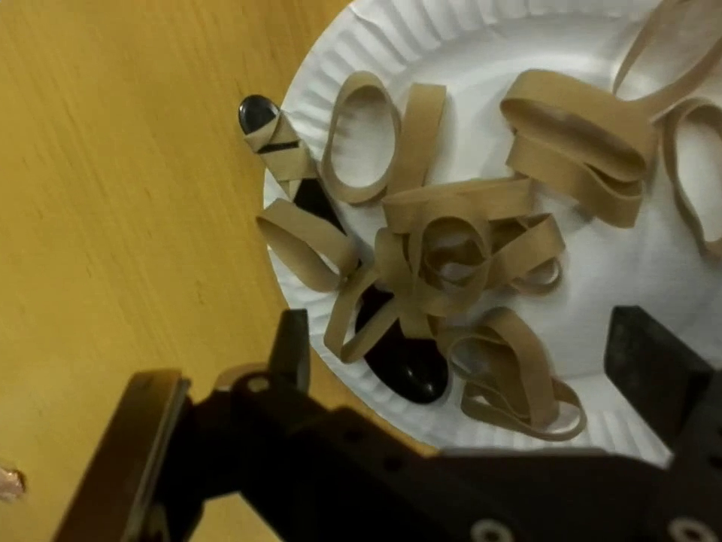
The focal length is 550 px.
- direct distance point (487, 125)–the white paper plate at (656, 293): 93mm.
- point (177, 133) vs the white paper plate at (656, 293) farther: Point (177, 133).
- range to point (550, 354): 242mm.
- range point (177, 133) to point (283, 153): 64mm.
